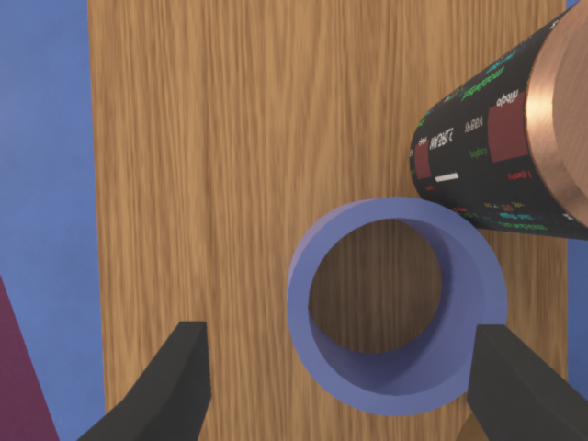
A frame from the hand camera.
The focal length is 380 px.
Which one is more in the foreground, the can at (514, 138) or the spot at pixel (54, 440)?
1) the can at (514, 138)
2) the spot at pixel (54, 440)
-> 1
Which one is more in the foreground, the spot at pixel (582, 291) or the spot at pixel (537, 125)?
1) the spot at pixel (537, 125)
2) the spot at pixel (582, 291)
-> 1
What's the z-distance of the spot at pixel (323, 410) from the camera?
1) 43 cm
2) 88 cm
3) 21 cm
4) 10 cm
-> 3
Depth reading at the spot at pixel (214, 417)?
1) 21 cm
2) 14 cm
-> 1
